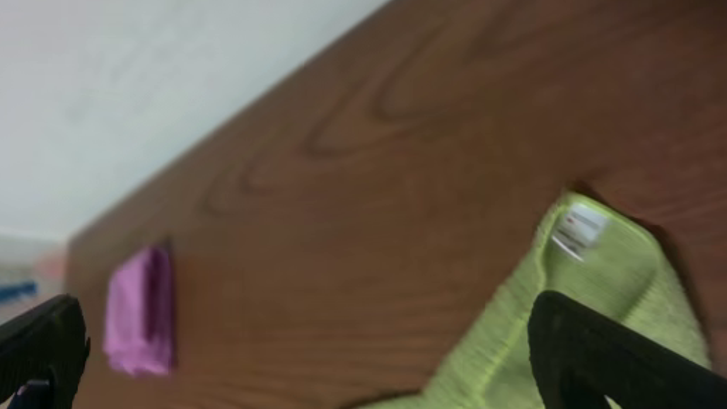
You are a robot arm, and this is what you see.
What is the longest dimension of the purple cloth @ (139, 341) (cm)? Approximately 15.5cm.
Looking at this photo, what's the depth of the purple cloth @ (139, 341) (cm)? The purple cloth @ (139, 341) sits about 56.3cm away.
